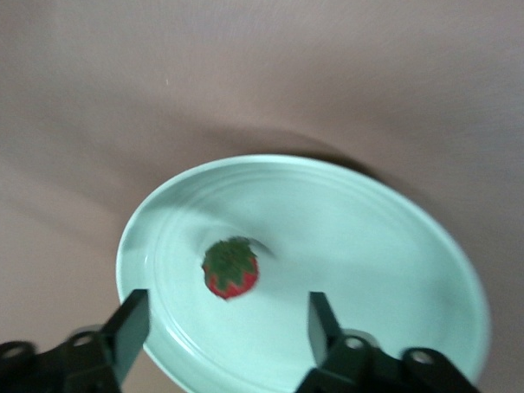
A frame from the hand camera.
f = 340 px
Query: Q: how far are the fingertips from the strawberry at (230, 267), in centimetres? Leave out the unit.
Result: 2.4
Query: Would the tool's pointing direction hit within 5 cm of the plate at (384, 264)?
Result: no
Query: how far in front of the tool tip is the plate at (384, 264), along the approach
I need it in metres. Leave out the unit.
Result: 0.015
